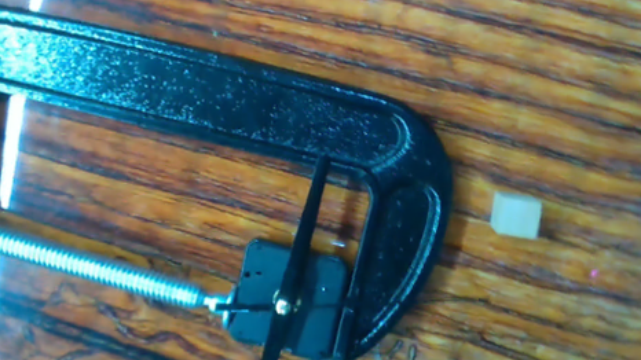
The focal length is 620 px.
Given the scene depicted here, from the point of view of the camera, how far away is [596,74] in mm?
309

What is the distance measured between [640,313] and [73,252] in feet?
0.97

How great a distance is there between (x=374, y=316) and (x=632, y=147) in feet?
0.51

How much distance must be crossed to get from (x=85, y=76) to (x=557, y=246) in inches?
10.18

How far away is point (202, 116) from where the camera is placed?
31.9cm

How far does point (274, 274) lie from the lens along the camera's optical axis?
0.31m

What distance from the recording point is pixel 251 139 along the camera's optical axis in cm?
31.6

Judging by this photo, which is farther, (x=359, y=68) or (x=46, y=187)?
(x=46, y=187)

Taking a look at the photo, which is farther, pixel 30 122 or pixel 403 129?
pixel 30 122

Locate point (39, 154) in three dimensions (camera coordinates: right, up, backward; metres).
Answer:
(-0.154, 0.014, -0.344)

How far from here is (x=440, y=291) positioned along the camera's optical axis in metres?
0.33

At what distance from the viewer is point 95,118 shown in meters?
0.34

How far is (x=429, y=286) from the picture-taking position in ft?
1.08

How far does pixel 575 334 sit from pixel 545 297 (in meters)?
0.03

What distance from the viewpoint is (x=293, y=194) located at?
1.088ft

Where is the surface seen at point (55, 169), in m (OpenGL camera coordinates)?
(-0.145, 0.006, -0.344)

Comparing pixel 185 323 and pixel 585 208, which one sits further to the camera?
pixel 185 323

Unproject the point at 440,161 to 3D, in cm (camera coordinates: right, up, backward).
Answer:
(6.0, 0.9, -30.8)

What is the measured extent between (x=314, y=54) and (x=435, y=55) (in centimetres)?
6.2

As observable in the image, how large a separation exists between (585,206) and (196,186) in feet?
0.67

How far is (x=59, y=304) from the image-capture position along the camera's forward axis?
1.155 ft
